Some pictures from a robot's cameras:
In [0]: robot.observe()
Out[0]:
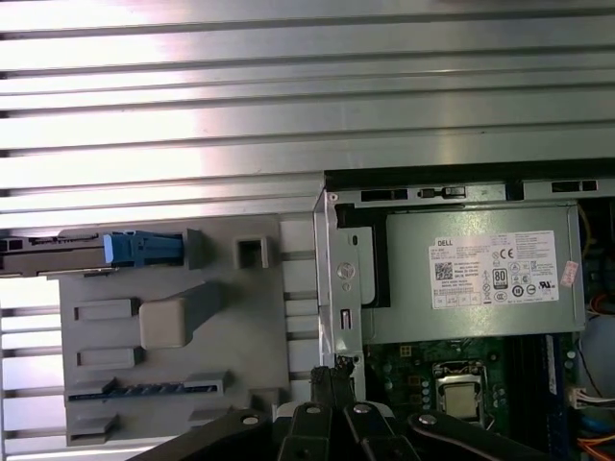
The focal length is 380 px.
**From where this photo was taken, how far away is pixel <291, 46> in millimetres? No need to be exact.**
387

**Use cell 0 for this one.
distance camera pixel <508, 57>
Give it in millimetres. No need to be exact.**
392

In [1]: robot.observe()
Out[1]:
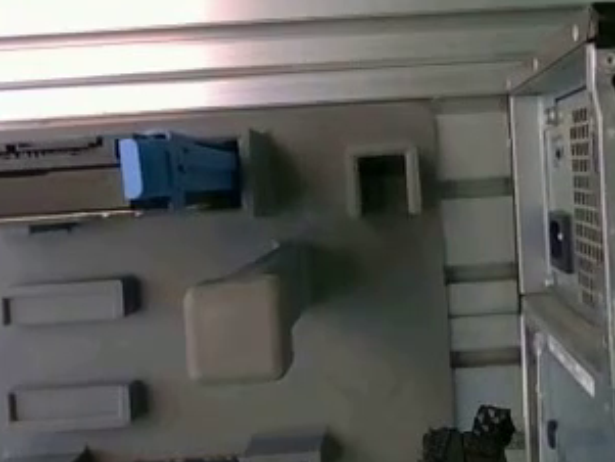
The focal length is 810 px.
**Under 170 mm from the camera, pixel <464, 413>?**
No

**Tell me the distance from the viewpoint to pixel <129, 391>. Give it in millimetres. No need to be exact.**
380

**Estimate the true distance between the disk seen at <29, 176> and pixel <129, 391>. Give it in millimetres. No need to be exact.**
169

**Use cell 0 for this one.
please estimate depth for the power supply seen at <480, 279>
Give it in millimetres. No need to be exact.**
225

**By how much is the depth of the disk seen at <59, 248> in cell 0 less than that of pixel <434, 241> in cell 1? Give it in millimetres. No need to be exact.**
150

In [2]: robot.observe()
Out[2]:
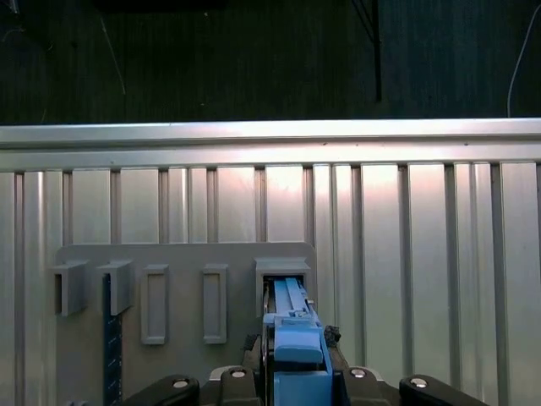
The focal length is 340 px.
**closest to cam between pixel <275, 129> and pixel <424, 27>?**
pixel <275, 129>

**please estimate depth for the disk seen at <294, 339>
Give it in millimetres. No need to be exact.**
117

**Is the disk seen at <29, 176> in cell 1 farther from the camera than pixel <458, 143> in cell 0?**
No

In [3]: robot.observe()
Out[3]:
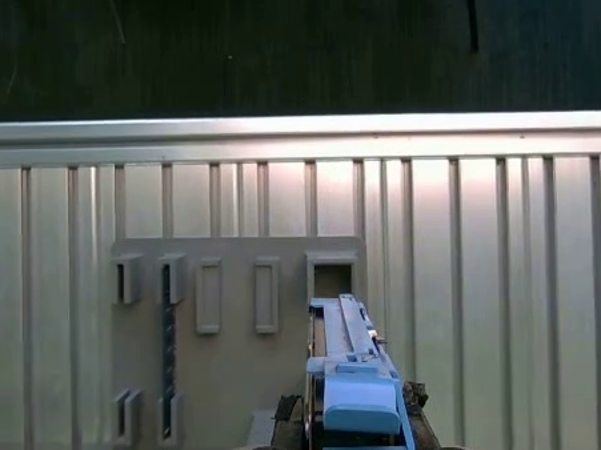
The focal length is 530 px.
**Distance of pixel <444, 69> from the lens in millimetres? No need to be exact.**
1230

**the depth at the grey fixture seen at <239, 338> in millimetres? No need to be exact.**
431

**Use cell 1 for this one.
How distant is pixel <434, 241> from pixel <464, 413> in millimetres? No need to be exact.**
82

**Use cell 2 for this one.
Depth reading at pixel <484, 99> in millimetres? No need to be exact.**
1138

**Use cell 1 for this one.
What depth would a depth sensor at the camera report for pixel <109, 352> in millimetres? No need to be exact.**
389

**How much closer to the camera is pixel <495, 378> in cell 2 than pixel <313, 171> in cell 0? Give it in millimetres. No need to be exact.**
107

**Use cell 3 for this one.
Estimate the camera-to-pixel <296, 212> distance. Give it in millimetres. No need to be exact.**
437

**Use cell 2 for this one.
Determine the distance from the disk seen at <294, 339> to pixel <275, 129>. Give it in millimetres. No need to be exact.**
194

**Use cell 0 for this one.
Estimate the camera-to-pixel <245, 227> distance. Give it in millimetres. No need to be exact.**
376

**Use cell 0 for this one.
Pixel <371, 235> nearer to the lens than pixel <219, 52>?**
Yes

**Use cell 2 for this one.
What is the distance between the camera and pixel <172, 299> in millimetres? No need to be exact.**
264

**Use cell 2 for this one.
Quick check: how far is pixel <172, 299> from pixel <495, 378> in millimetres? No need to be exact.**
276

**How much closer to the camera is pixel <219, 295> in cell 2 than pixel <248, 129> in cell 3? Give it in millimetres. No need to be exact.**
175

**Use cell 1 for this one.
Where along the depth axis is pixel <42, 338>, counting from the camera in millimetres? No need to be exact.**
391

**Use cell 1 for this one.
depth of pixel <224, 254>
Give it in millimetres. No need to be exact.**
381

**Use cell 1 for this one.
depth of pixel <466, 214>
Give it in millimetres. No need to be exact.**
375

